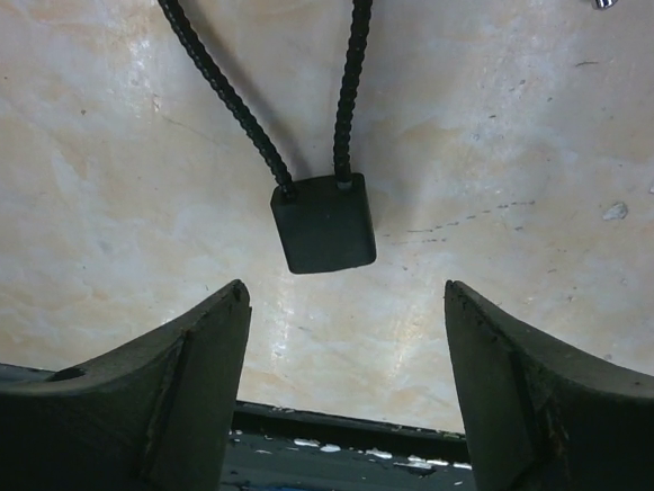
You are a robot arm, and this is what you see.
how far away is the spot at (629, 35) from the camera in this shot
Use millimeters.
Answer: Maybe 125 mm.
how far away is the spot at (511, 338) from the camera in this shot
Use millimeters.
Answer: Maybe 94 mm.
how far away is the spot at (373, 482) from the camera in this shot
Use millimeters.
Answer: Maybe 302 mm.
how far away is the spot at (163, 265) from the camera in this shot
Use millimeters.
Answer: Maybe 196 mm.
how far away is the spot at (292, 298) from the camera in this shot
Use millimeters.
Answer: Maybe 202 mm.
